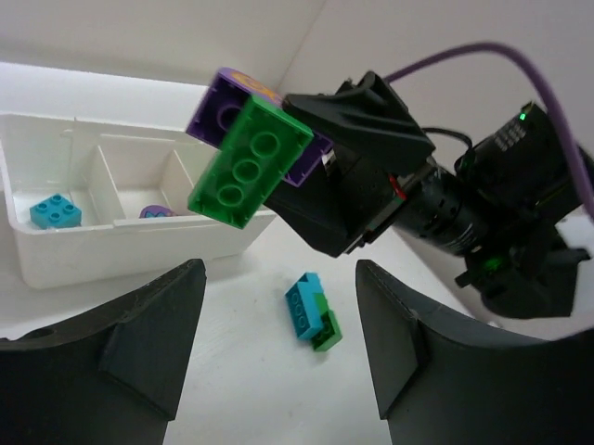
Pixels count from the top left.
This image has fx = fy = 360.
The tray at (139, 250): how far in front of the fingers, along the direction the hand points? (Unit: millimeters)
119 millimeters

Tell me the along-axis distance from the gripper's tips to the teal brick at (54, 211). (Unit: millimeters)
151 millimeters

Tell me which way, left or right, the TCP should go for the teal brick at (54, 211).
Left

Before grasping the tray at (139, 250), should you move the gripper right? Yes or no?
No

